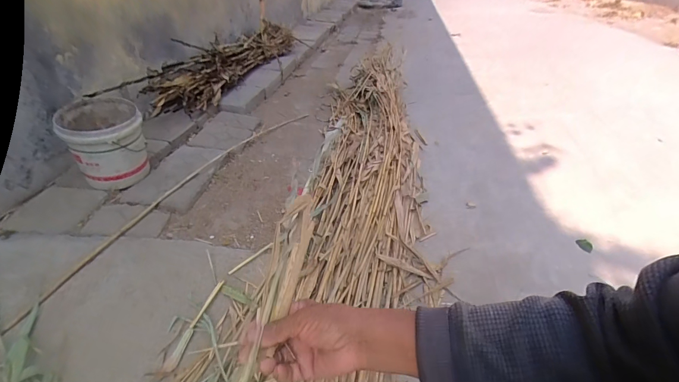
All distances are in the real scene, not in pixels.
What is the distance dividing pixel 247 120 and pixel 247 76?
59.9 centimetres

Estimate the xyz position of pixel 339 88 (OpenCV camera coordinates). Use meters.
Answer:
(-0.002, -0.727, 2.515)

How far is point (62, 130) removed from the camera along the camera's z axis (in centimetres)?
119.0

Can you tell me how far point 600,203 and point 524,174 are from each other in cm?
29.6

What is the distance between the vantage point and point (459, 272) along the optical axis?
1091 mm

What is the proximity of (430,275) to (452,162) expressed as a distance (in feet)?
2.586

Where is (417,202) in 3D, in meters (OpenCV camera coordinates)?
(0.315, 0.044, 1.423)

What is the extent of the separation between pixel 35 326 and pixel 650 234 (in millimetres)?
1911

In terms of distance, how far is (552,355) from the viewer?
309 mm

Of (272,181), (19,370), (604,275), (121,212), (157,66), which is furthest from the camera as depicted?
(157,66)

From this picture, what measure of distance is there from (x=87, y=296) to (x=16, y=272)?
0.227 m

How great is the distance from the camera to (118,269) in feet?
3.400

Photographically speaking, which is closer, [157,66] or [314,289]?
[314,289]

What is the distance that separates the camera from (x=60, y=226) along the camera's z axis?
3.895 feet

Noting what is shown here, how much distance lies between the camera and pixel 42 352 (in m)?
0.804

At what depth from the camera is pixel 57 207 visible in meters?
1.270

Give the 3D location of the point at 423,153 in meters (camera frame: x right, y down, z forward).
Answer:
(0.427, -0.192, 1.791)

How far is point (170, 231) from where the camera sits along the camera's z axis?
122.8 cm

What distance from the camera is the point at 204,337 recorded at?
2.956 ft

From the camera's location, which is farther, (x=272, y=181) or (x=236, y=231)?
(x=272, y=181)

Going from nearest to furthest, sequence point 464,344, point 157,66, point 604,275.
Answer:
point 464,344 → point 604,275 → point 157,66

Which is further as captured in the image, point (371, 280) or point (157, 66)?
point (157, 66)

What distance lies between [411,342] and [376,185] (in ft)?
3.638
